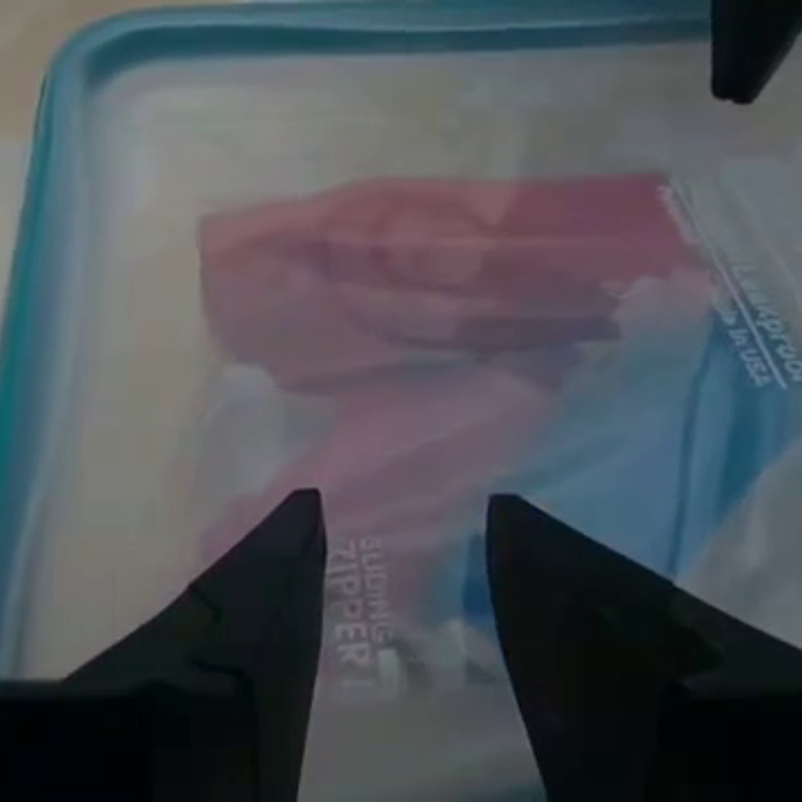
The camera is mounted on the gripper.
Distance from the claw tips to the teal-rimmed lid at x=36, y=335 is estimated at 13 cm.
